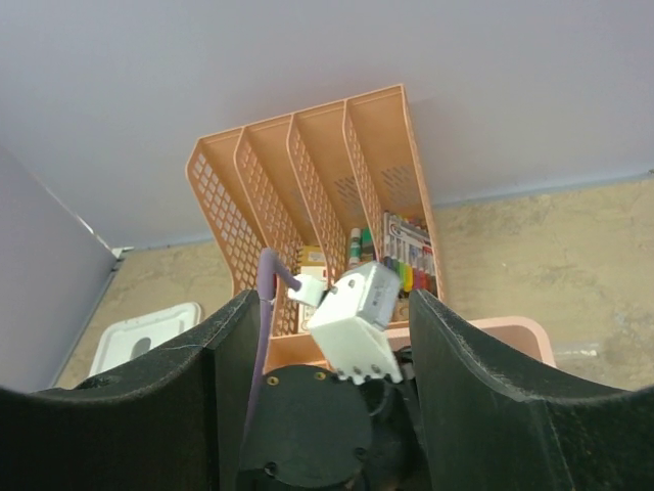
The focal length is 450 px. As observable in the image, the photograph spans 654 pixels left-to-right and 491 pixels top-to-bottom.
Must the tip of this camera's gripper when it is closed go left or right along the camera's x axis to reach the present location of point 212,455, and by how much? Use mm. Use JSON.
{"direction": "left", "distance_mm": 26}

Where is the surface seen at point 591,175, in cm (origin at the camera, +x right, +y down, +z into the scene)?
(44.1, -11.7, 72.7)

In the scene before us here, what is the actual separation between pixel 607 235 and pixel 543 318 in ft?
0.576

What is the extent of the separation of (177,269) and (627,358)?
805 mm

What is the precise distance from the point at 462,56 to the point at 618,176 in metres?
0.343

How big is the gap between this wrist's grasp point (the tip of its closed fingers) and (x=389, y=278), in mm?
142

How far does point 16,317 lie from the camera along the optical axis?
0.851 meters

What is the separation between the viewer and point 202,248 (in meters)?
0.964

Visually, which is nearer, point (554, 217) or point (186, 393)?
point (186, 393)

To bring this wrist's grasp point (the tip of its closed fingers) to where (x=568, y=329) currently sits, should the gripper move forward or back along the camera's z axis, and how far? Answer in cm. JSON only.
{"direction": "forward", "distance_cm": 42.9}

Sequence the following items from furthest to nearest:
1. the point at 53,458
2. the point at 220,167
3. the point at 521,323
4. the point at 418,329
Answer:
the point at 220,167 → the point at 521,323 → the point at 418,329 → the point at 53,458

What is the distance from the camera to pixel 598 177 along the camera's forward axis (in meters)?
0.724

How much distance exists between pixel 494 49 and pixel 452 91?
0.262ft

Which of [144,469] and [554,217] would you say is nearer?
[144,469]

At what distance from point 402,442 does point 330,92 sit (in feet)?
1.841

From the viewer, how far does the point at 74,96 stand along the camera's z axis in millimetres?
762

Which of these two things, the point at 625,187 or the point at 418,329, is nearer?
the point at 418,329

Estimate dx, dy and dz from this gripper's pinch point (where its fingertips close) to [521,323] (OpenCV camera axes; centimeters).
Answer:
(20.0, 6.3, 30.3)

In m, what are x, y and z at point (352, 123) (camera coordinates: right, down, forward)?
(0.035, -0.171, 0.626)

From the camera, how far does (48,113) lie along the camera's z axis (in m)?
0.798

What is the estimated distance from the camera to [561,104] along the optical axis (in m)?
0.649

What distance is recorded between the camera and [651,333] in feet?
1.767

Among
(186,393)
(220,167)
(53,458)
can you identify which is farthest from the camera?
(220,167)

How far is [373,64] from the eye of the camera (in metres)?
0.645

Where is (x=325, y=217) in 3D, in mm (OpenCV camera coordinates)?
(-2, -44, 701)

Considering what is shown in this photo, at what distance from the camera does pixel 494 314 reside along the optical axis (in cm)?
63.0

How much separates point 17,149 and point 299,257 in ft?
1.975
